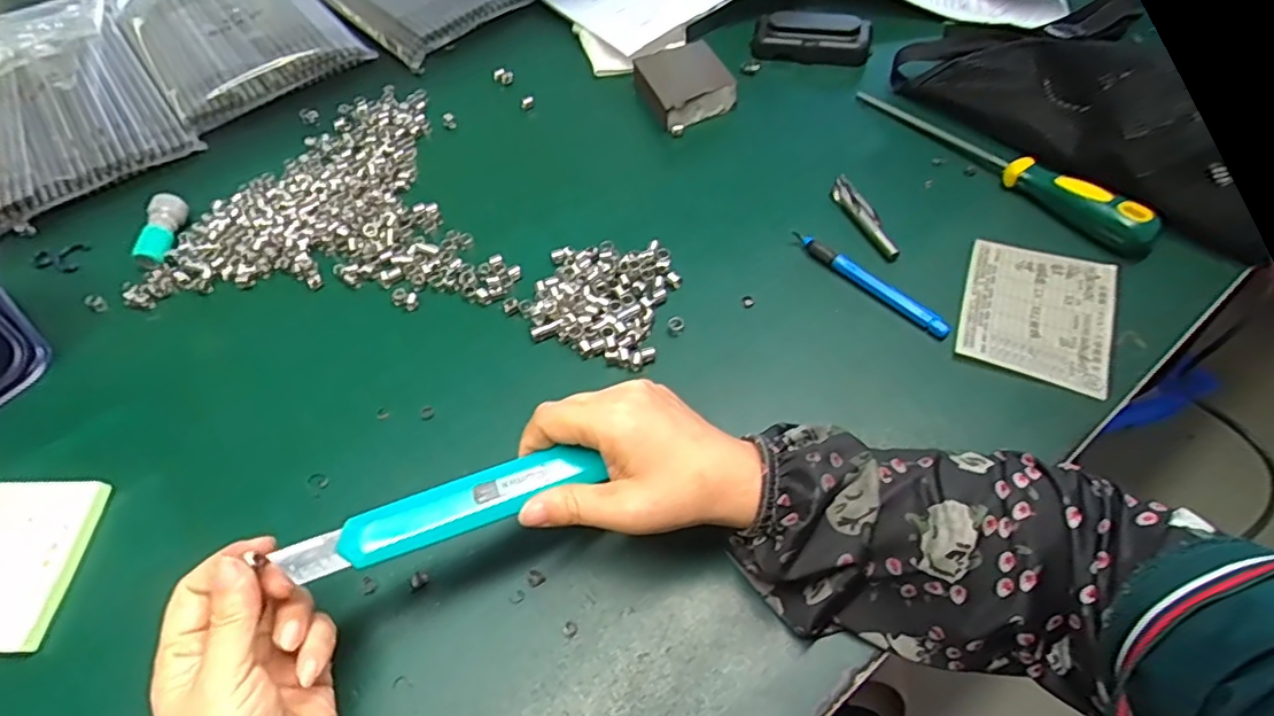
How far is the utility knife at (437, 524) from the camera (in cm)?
30.4
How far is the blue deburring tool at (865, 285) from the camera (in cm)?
43.4
